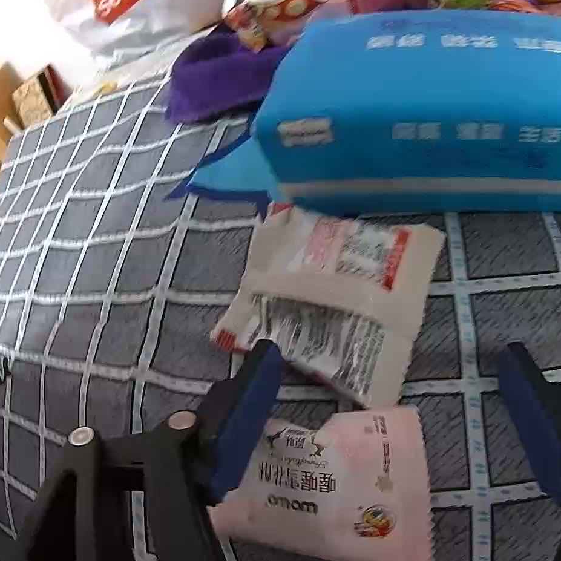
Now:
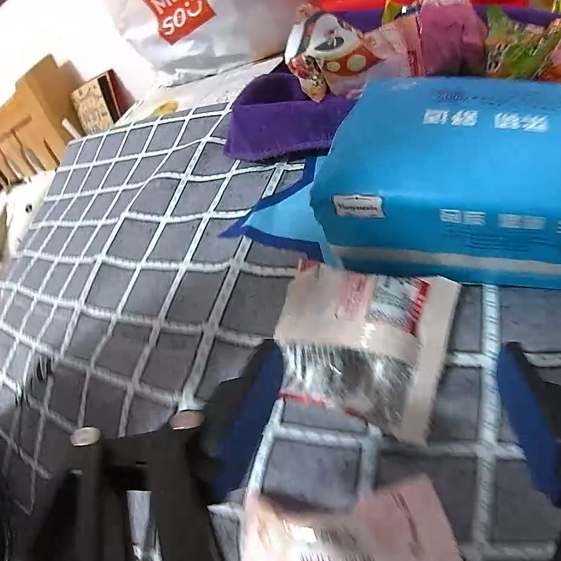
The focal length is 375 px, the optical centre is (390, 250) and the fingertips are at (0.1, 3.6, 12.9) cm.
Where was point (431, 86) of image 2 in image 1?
[374, 18]
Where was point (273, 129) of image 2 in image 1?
[213, 86]
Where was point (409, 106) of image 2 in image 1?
[352, 36]
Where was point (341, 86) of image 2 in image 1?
[280, 34]
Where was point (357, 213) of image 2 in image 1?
[305, 141]
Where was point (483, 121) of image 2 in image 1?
[430, 42]
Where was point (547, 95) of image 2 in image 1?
[493, 20]
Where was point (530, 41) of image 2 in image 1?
out of view
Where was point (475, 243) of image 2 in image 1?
[434, 161]
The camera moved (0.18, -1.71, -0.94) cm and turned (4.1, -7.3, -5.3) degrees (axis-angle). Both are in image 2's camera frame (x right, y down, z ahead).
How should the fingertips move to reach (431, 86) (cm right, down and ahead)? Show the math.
In image 1: (374, 18)
Lens distortion: too large to triangulate
Estimated depth ≈ 16.0 cm
Right of the camera ≈ 1.9 cm
Down from the camera ≈ -7.5 cm
Offset = (right, down, depth) − fingertips = (1.9, -7.5, 16.0) − (0.1, 3.6, 12.9) = (1.8, -11.1, 3.1) cm
Between the fingers? no
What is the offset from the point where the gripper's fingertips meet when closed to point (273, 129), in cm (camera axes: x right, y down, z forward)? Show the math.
In image 1: (213, 86)
Lens distortion: too large to triangulate
Estimated depth ≈ 21.9 cm
Right of the camera ≈ -7.4 cm
Down from the camera ≈ -7.6 cm
Offset = (right, down, depth) − fingertips = (-7.4, -7.6, 21.9) − (0.1, 3.6, 12.9) = (-7.5, -11.2, 9.0) cm
Between the fingers? no
